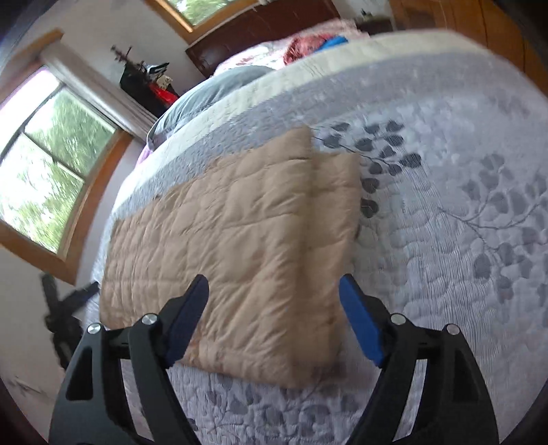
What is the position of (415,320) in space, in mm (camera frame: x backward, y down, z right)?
(-125, 75, 110)

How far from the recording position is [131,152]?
61.83 inches

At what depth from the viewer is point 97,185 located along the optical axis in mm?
1246

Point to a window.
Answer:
(45,171)

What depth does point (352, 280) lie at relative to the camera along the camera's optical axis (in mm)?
103

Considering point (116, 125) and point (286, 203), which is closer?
point (286, 203)

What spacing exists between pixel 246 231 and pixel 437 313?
18.7cm

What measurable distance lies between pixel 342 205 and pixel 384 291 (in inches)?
3.28

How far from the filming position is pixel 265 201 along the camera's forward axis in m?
0.209

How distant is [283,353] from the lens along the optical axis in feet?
0.429

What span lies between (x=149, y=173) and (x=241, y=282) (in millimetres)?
589

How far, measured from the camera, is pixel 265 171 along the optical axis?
229 millimetres

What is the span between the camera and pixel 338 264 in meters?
0.160

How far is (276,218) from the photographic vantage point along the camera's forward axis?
0.629 ft

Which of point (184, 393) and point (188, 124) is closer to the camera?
point (184, 393)

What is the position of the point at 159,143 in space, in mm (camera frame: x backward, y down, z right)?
(-940, -430, -617)

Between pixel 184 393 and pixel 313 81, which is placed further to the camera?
pixel 313 81

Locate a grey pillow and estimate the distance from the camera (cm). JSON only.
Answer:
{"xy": [212, 92], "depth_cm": 76.4}

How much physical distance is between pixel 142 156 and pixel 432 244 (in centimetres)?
132.6
